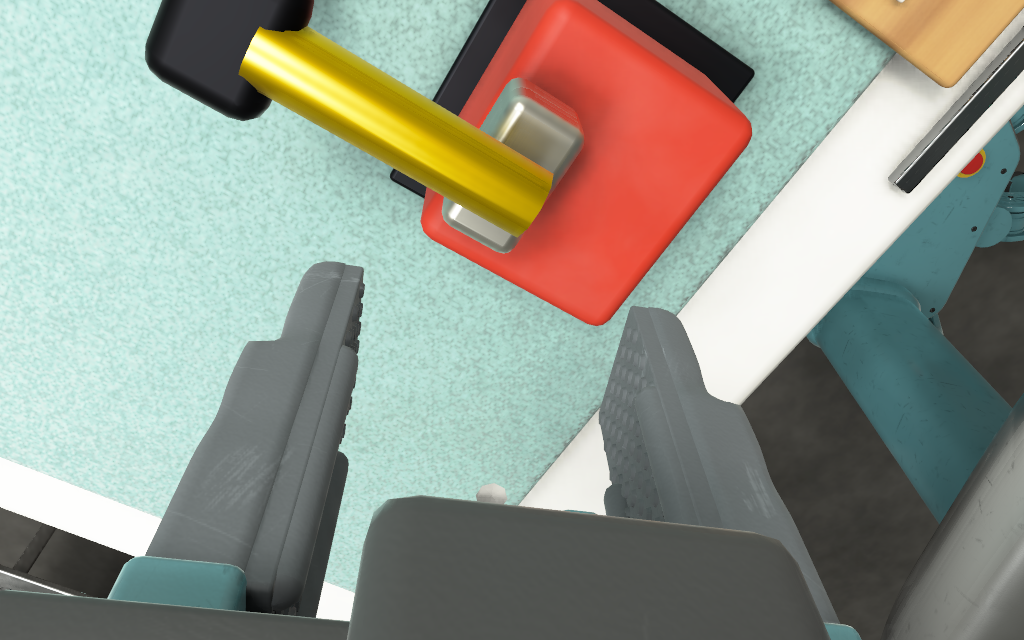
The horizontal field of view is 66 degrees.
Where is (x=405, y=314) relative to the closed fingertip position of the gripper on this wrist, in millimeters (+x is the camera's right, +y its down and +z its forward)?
(-81, -9, 477)

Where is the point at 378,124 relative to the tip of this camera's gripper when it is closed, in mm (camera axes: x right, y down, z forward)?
(-52, -89, 179)

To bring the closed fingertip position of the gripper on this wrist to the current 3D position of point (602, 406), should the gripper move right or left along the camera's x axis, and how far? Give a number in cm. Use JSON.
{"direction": "right", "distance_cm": 2.4}

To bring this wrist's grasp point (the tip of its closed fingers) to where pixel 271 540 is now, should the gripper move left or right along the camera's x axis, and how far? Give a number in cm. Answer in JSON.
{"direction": "left", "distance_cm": 2.3}

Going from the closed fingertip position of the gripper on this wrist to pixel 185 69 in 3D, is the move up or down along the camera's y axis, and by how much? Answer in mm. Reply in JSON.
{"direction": "up", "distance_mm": 109}

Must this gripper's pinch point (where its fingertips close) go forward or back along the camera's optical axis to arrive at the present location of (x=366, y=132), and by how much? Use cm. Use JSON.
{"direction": "forward", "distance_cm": 18.1}

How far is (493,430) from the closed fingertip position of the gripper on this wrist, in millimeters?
548

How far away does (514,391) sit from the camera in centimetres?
67.7

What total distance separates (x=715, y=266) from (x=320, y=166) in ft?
1.02

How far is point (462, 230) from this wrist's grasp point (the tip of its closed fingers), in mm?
265

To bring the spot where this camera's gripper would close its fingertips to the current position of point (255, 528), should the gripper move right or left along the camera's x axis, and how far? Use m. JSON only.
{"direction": "left", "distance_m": 0.024}

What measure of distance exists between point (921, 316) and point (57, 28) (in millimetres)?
1105

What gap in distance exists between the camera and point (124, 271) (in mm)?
610

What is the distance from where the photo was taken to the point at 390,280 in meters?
0.62

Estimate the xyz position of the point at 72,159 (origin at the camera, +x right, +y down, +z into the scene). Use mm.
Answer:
(-315, -115, 564)

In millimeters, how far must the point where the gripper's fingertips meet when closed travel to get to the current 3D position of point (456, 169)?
204

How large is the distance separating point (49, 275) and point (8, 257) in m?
0.03

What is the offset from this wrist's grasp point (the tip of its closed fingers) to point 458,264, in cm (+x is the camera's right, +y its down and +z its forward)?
(-3.7, -4.8, 45.6)

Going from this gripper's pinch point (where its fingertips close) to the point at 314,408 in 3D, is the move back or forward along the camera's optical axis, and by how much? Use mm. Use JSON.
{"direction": "back", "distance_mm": 48}

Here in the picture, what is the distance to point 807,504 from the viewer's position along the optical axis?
5.937 ft
